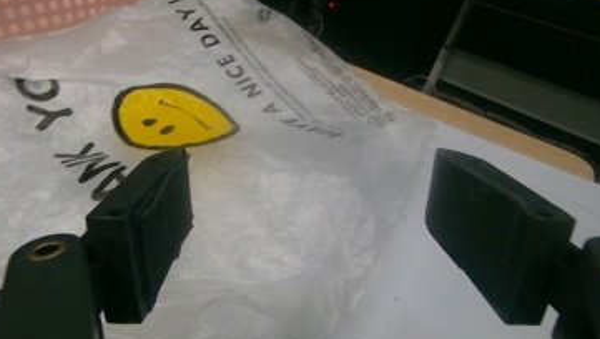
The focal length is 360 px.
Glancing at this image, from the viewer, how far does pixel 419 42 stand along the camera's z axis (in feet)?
5.425

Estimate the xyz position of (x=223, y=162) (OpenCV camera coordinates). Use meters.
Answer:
(-0.057, -0.006, 0.266)

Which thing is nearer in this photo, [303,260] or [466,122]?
[303,260]

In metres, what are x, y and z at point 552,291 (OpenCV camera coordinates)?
(0.048, 0.023, 0.072)

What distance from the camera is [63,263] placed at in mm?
58

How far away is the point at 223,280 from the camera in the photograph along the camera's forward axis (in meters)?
0.205

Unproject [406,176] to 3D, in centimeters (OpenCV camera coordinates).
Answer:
(8.6, 0.6, 30.1)

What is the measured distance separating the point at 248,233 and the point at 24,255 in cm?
17.6

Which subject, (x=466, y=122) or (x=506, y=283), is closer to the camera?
(x=506, y=283)

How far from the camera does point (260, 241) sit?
230mm

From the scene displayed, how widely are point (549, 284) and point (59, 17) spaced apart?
48.0 cm

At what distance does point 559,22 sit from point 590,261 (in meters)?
1.591

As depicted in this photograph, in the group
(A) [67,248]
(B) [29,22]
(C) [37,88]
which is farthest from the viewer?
(B) [29,22]

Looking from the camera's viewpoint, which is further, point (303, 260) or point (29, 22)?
point (29, 22)

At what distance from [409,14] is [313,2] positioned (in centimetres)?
51.6

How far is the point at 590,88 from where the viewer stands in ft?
4.469

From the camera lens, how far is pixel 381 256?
23.9 centimetres

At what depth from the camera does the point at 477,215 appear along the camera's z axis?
8.4 cm

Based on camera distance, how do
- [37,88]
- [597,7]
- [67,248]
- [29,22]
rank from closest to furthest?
[67,248]
[37,88]
[29,22]
[597,7]

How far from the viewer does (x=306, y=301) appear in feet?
0.671

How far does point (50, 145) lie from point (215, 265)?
16.5 centimetres

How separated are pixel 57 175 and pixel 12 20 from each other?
221 millimetres

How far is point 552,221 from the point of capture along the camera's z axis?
0.069 metres
